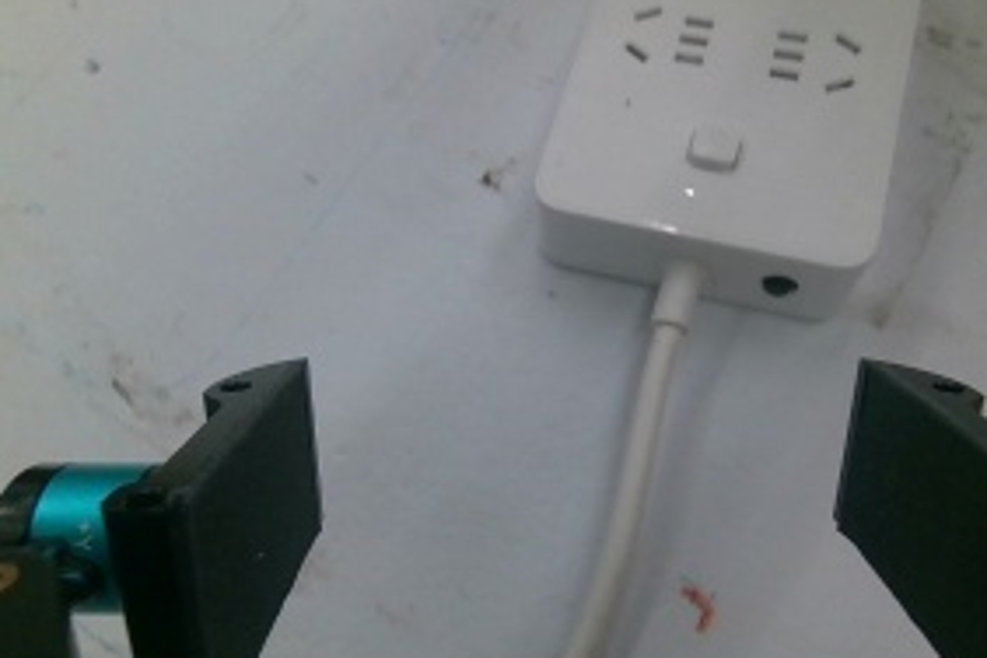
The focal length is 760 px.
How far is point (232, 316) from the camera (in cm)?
22.9
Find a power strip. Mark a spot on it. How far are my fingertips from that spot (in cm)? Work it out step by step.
Where the fingertips would meet: at (576, 449), depth: about 11.4 cm
Power strip: at (726, 127), depth: about 19.6 cm
Forward = object depth - fingertip depth = 19.6 - 11.4 = 8.2 cm
Right of the fingertips: about 4.6 cm
Down from the fingertips: about -7.8 cm
Distance = sqrt(forward^2 + right^2 + down^2) = sqrt(8.2^2 + 4.6^2 + (-7.8)^2) = 12.2 cm
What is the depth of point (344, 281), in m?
0.228
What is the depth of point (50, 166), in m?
0.257
